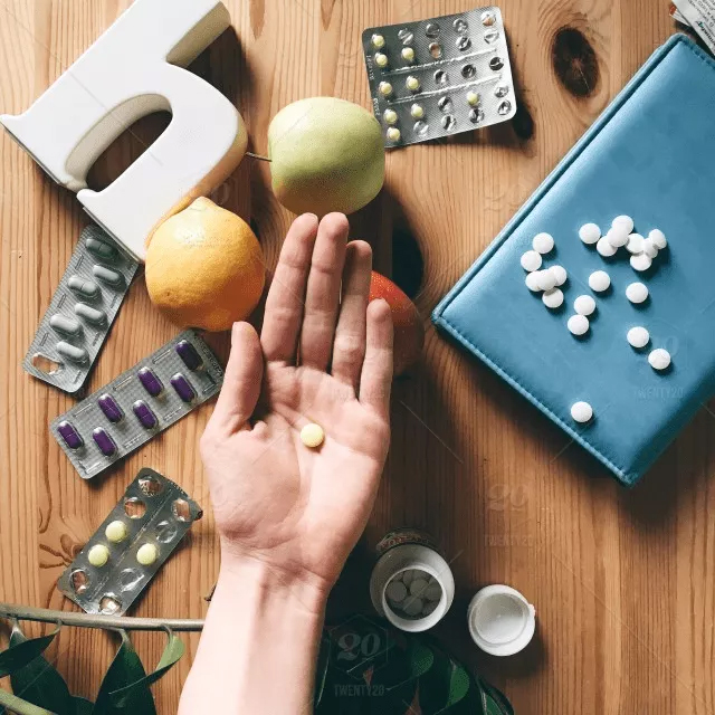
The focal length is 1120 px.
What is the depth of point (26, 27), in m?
0.647
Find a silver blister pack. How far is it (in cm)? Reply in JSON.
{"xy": [137, 404], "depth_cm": 64.1}
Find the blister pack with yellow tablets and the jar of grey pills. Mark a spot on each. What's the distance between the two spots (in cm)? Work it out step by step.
Blister pack with yellow tablets: at (439, 75), depth ≈ 64.8 cm
Jar of grey pills: at (411, 581), depth ≈ 61.6 cm
Difference across the image ≈ 28.7 cm
Depth difference = 64.8 - 61.6 = 3.2 cm
Total distance = √(difference across the image² + depth difference²) = √(28.7² + 3.2²) = 28.9 cm
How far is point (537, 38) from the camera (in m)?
0.650
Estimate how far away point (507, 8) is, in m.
0.650
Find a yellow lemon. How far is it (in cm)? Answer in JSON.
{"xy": [205, 267], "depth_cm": 58.1}
